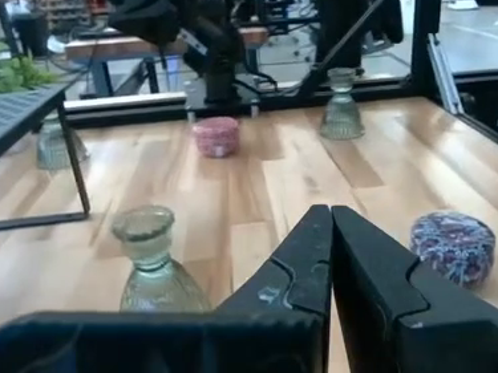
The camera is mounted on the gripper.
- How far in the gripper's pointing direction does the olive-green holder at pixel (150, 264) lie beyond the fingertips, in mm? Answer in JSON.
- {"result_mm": 142}
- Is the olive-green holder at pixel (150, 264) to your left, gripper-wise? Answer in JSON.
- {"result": true}
